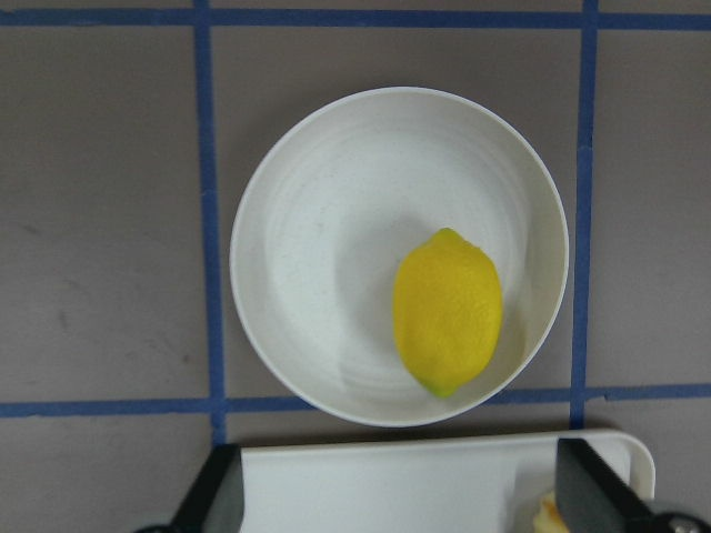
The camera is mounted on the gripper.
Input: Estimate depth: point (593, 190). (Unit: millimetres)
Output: around 324mm
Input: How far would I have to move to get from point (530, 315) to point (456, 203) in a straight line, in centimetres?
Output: around 8cm
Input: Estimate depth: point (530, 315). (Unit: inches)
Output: around 13in
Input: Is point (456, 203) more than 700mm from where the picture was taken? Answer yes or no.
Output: no
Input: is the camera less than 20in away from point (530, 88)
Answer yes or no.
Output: yes
